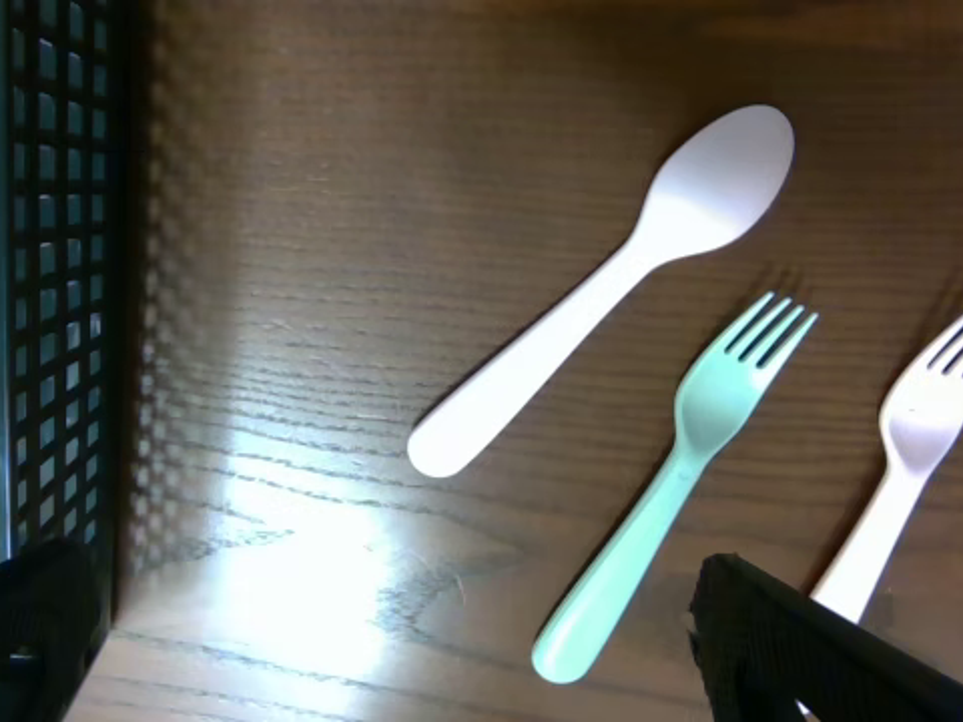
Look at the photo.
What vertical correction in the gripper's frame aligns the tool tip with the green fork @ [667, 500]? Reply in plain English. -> The up/down move of the end effector in its own frame that lines it up with the green fork @ [667, 500] is 0.068 metres down.
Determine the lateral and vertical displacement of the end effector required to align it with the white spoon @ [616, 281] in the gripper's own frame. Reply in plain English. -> To center the white spoon @ [616, 281] on the tool axis, the gripper moves 0.074 metres to the right and 0.005 metres up.
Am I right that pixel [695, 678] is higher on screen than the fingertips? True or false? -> False.
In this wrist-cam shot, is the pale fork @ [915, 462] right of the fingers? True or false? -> True.
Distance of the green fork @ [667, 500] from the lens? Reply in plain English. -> The green fork @ [667, 500] sits 0.226 metres from the camera.
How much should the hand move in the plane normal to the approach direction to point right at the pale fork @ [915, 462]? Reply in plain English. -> Aligning the claw with the pale fork @ [915, 462] in the tool frame takes 0.176 metres to the right and 0.051 metres down.
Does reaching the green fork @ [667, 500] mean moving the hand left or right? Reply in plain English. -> From the hand's current position, the green fork @ [667, 500] is to the right.
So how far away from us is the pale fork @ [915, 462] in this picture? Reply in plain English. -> The estimated depth of the pale fork @ [915, 462] from the camera is 0.217 metres.
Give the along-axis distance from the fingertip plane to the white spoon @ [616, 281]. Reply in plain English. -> In the pointing direction, the distance still to close between the jaws and the white spoon @ [616, 281] is 0.133 metres.
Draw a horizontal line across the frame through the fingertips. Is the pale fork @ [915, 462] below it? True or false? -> False.
